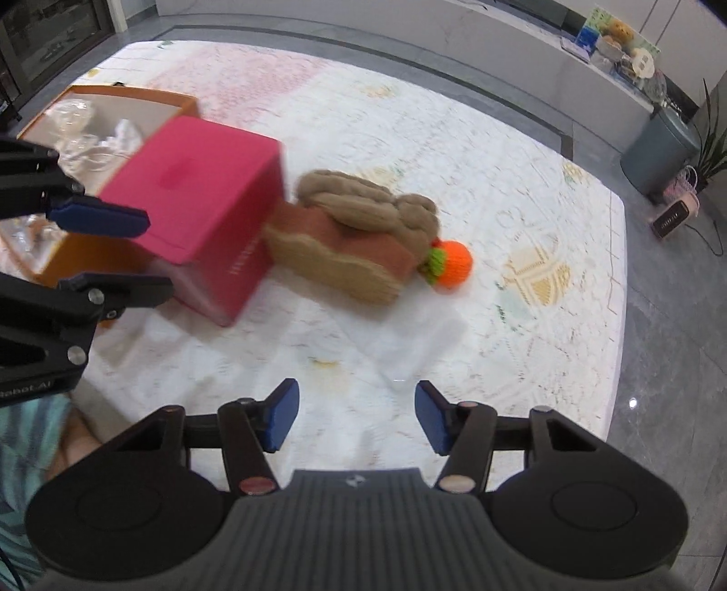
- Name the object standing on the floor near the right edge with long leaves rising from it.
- A potted plant
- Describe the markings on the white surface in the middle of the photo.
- It has faint, scattered prints in pastel shades such as yellow and pink.
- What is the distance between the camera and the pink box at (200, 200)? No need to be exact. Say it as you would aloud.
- Nineteen centimetres
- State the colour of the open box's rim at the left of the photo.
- The open box's rim is orange-brown.
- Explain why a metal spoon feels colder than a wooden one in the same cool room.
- Metal conducts heat away from your hand faster than wood does.
